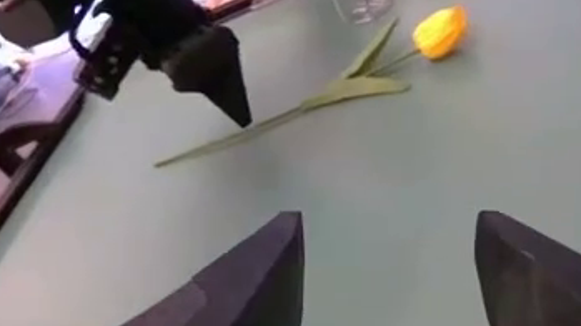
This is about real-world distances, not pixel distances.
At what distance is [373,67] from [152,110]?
289 mm

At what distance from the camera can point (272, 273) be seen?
79 mm

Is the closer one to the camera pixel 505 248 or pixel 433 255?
pixel 505 248

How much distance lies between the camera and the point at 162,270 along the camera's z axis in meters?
0.43

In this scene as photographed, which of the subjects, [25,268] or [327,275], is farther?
[25,268]

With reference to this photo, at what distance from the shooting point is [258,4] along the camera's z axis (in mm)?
696

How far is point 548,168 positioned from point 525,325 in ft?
0.87

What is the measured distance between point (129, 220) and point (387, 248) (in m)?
0.27

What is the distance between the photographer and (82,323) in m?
0.43

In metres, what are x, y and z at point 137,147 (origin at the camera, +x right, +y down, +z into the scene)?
(-0.164, -0.018, 0.600)

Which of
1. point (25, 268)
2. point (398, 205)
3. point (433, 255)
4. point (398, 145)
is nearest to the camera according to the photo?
point (433, 255)

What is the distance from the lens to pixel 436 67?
442 millimetres

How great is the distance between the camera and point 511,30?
426mm

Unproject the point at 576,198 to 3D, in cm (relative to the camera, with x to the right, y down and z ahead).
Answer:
(16.2, 2.0, 29.2)

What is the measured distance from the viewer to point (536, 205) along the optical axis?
30.2cm

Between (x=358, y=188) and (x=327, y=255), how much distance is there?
0.06 m

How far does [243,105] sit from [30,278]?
256 millimetres

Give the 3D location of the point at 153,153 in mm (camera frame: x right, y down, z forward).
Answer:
(-140, -10, 574)

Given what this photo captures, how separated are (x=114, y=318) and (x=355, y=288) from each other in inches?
7.71

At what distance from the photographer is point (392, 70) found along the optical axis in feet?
1.54

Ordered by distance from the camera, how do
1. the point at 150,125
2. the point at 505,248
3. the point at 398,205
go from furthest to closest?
the point at 150,125
the point at 398,205
the point at 505,248

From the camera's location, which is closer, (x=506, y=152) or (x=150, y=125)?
(x=506, y=152)

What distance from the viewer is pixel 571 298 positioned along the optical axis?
0.07m
